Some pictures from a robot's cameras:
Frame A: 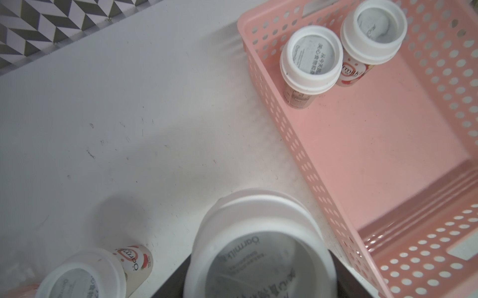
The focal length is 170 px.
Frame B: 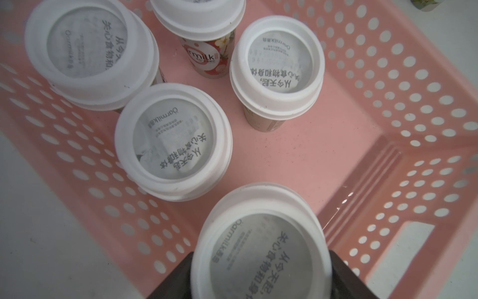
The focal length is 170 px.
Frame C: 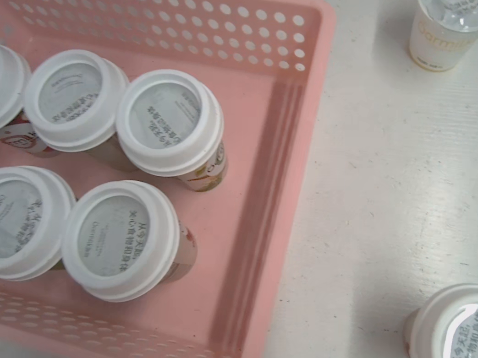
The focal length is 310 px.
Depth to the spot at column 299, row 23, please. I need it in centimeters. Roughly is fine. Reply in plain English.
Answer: From where the picture was taken, the spot at column 299, row 23 is about 25cm away.
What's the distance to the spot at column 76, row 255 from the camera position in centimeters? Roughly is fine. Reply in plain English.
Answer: The z-distance from the camera to the spot at column 76, row 255 is 21cm.
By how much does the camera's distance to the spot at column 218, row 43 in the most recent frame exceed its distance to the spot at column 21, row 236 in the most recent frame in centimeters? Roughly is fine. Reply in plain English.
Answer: From the camera, the spot at column 218, row 43 in the most recent frame is more distant than the spot at column 21, row 236 in the most recent frame by 7cm.
